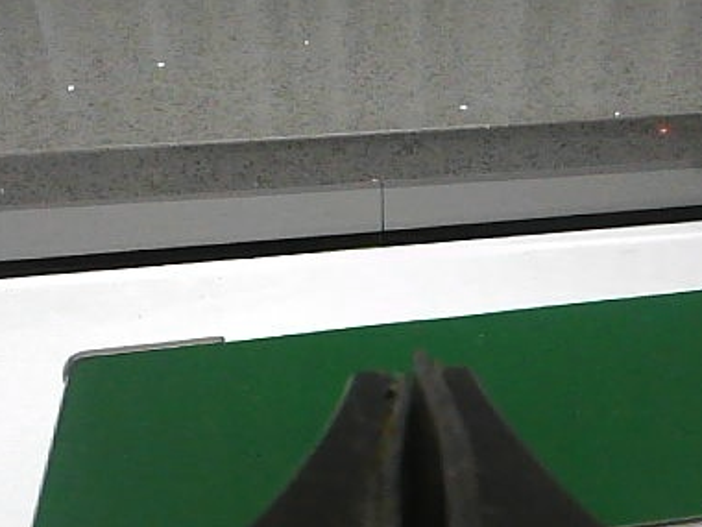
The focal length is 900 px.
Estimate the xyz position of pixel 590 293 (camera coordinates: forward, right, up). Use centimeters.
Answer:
(61.5, 16.4, -2.0)

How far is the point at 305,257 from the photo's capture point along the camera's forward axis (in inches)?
26.37

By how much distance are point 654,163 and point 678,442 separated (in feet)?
1.000

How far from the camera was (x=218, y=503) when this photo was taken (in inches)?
15.36

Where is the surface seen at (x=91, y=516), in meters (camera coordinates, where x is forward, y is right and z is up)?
(0.388, -0.106, -0.104)

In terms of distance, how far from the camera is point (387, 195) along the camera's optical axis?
660mm

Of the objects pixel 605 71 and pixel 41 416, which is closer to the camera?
pixel 41 416

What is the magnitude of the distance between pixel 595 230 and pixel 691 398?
0.274 metres

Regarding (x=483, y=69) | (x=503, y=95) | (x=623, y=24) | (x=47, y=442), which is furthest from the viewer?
(x=623, y=24)

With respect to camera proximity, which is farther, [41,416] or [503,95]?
[503,95]

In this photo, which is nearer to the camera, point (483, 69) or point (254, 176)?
point (254, 176)

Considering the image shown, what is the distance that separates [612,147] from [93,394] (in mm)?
395

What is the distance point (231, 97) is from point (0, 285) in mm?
211

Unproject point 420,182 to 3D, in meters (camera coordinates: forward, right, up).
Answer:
(0.653, 0.050, 0.059)

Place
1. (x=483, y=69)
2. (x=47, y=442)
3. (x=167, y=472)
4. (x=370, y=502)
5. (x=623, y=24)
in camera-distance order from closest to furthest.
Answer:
(x=370, y=502) → (x=167, y=472) → (x=47, y=442) → (x=483, y=69) → (x=623, y=24)

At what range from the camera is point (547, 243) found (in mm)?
671

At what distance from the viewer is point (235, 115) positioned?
65.4 cm

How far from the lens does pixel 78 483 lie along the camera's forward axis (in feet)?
1.323

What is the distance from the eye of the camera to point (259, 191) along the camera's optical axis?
64.6 centimetres

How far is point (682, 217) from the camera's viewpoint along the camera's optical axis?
0.695 metres

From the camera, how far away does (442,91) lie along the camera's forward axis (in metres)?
0.679

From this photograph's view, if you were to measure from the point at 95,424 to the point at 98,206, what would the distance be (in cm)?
24.8

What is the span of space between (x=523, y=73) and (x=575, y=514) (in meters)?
0.652
